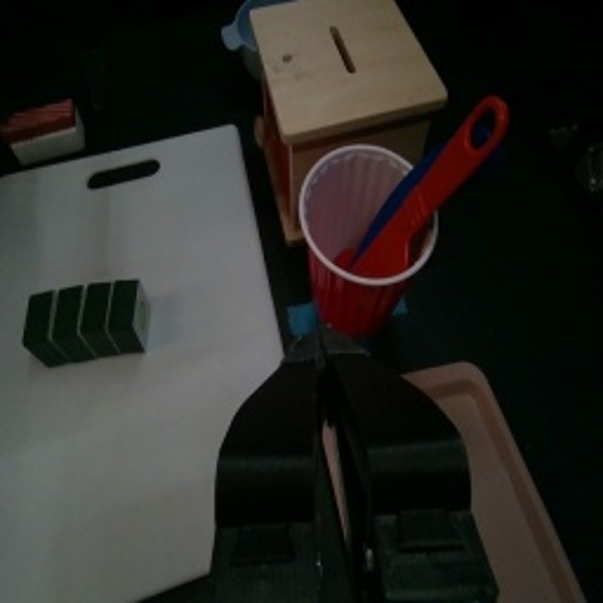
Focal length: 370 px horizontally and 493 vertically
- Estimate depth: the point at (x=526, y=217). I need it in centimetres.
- approx. 42.2 cm
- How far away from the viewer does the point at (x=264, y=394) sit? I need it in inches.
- approx. 3.7 in
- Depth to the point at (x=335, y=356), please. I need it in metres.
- approx. 0.112 m
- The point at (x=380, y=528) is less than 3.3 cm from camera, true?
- no
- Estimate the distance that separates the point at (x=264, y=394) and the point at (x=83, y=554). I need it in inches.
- approx. 10.3 in
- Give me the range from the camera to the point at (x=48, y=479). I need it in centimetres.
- approx. 29.0 cm
